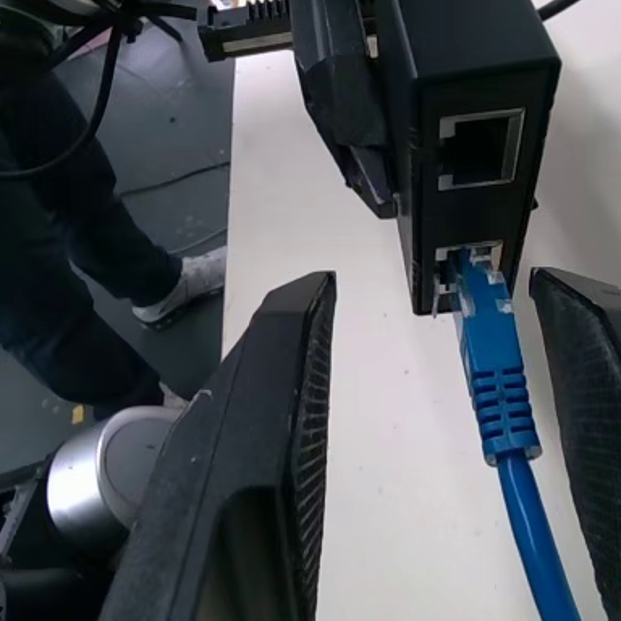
Q: What gripper opening do I need for the port at column 477, row 143, in cm?
A: 1.3 centimeters
Q: Camera distance of the port at column 477, row 143, in cm?
A: 10.1 centimeters
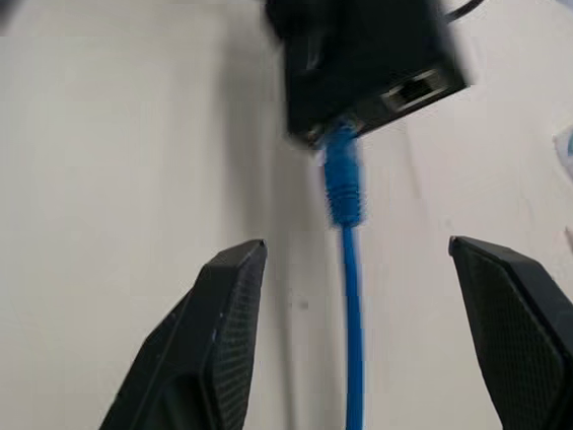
Q: Camera distance of the port at column 427, row 85, in cm?
A: 13.7 centimeters
